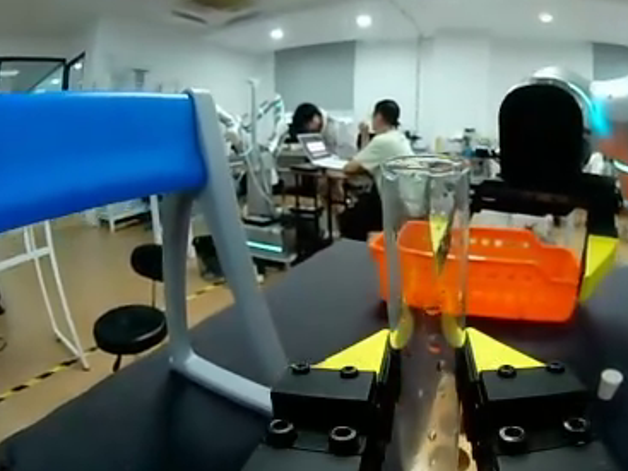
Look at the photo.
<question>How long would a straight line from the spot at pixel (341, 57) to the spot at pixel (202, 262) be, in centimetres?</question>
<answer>409.4 cm</answer>
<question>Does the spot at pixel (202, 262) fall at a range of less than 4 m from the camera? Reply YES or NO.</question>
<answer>YES</answer>
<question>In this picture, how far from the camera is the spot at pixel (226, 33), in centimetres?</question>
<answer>Approximately 467.3 cm.</answer>
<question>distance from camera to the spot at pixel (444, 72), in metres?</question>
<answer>It's 4.544 m away.</answer>
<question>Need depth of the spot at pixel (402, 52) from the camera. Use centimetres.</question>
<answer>The camera is 480.0 cm from the spot at pixel (402, 52).</answer>
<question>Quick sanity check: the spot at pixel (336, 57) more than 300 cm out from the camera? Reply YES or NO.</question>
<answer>YES</answer>
